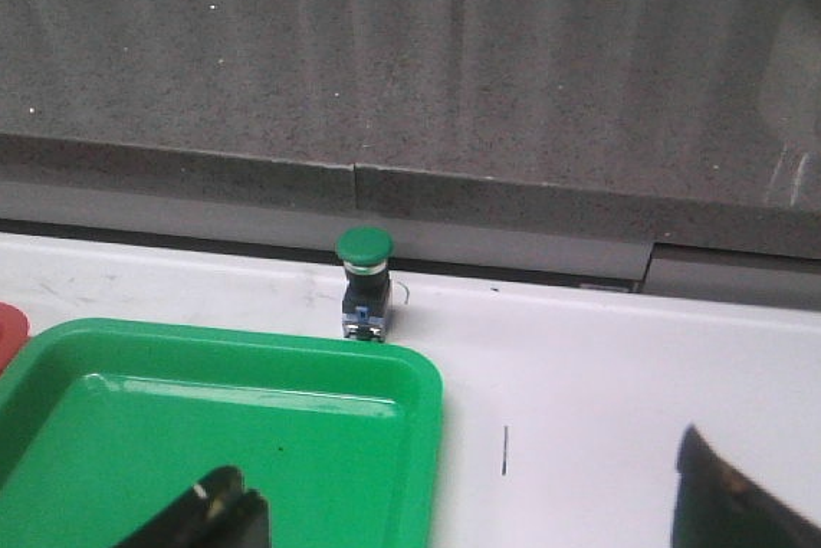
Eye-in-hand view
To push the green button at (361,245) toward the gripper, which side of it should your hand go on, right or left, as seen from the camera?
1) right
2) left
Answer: 2
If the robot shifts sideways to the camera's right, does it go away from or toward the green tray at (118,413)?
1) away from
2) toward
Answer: 1
